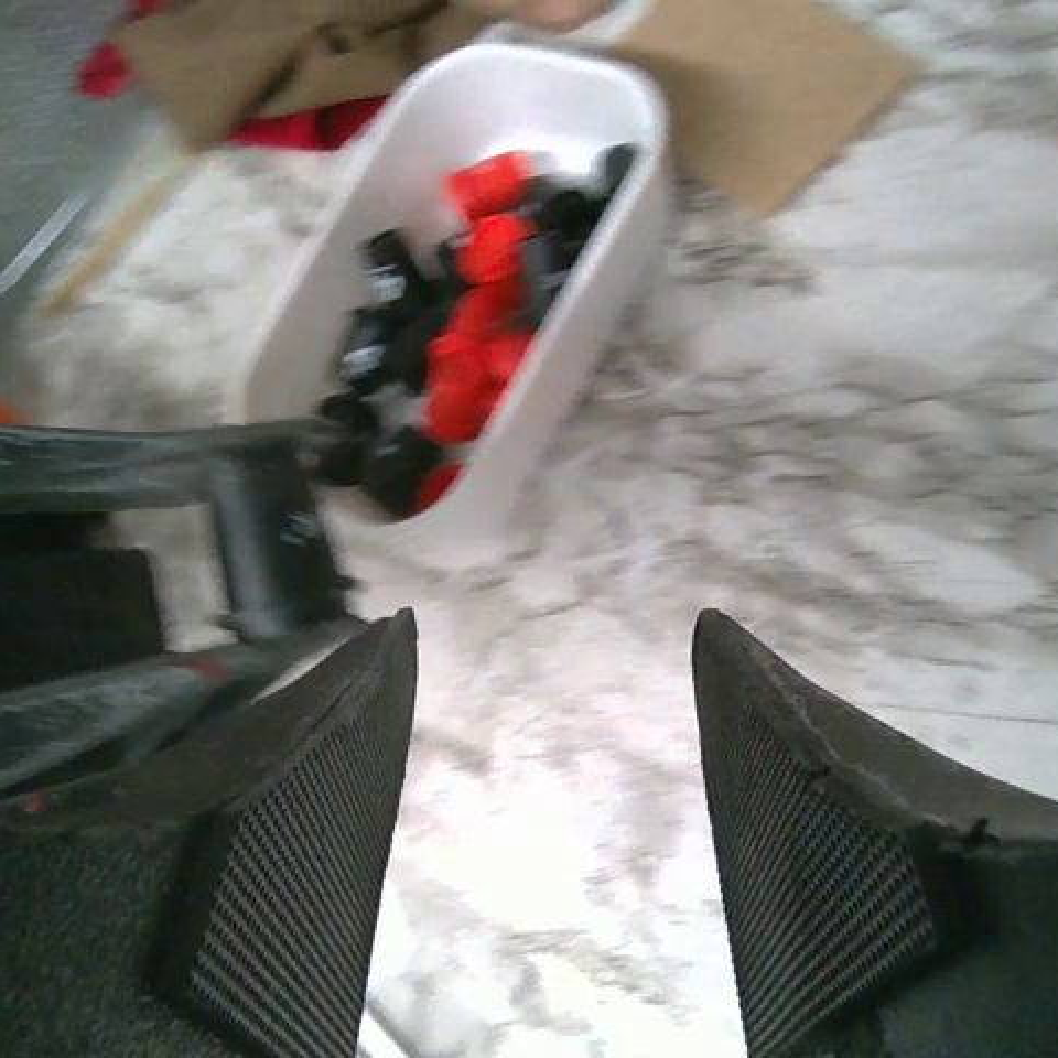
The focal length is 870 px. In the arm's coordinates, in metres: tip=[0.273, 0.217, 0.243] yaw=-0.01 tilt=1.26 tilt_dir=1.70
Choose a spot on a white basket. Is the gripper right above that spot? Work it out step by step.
White basket: at (486, 100)
Going straight down, the gripper lands at: (781, 760)
Error right in the picture ≈ -0.114 m
Error up in the picture ≈ 0.341 m
Picture right, in the arm's axes = (cos(yaw), sin(yaw)) = (cos(-0.01), sin(-0.01)) = (1.000, -0.010)
Picture up, in the arm's axes = (-sin(yaw), cos(yaw)) = (0.010, 1.000)
Move = error right × picture right + error up × picture up = -0.114 × (1.000, -0.010) + 0.341 × (0.010, 1.000) = (-0.111, 0.342) m
Target = tip + move = (0.273, 0.217) + (-0.111, 0.342) = (0.162, 0.559) m
Length of the move = √((-0.111)² + 0.342²) = 0.360 m
Lined up (within 0.02 m)? 0.360 ≥ 0.02, so no
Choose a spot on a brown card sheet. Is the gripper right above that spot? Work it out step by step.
Brown card sheet: at (774, 82)
Going straight down, the gripper lands at: (781, 760)
Error right in the picture ≈ 0.031 m
Error up in the picture ≈ 0.319 m
Picture right, in the arm's axes = (cos(yaw), sin(yaw)) = (cos(-0.01), sin(-0.01)) = (1.000, -0.010)
Picture up, in the arm's axes = (-sin(yaw), cos(yaw)) = (0.010, 1.000)
Move = error right × picture right + error up × picture up = 0.031 × (1.000, -0.010) + 0.319 × (0.010, 1.000) = (0.034, 0.319) m
Target = tip + move = (0.273, 0.217) + (0.034, 0.319) = (0.307, 0.536) m
Length of the move = √(0.034² + 0.319²) = 0.321 m
Lined up (within 0.02 m)? 0.321 ≥ 0.02, so no
